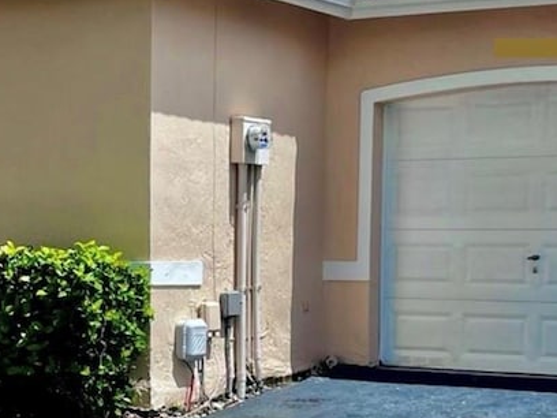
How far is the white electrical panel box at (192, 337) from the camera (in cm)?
885.9
